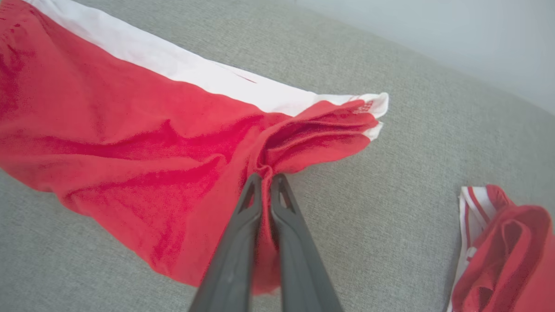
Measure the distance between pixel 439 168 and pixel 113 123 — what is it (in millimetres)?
293

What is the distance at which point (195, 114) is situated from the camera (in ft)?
0.639

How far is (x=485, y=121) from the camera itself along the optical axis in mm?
245

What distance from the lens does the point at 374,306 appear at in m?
0.165

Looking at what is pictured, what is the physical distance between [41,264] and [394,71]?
1.191 ft

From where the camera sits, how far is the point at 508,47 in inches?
13.53

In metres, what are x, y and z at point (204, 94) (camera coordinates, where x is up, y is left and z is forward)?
(0.054, 0.065, 0.203)

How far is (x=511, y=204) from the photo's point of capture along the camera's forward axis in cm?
16.4

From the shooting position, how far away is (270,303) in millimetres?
156

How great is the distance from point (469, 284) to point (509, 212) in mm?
61

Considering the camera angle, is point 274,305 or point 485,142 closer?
point 274,305

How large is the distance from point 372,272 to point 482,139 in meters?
0.188

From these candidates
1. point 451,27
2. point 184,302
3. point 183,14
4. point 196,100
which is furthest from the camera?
point 451,27

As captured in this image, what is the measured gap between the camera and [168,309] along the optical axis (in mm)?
152

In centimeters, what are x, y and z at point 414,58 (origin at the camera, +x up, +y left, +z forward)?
(11.3, -15.9, 26.8)

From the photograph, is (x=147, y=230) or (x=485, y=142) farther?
(x=485, y=142)

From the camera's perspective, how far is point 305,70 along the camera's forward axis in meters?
0.234

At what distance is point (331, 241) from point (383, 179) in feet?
0.239

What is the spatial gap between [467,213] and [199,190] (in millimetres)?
232

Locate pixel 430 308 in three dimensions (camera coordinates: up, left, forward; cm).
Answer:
(-12.2, -12.3, 16.8)

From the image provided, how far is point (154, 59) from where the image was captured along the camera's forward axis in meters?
0.214

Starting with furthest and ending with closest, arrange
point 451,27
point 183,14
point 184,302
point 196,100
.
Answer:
point 451,27 → point 183,14 → point 196,100 → point 184,302

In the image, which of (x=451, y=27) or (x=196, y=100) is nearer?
(x=196, y=100)
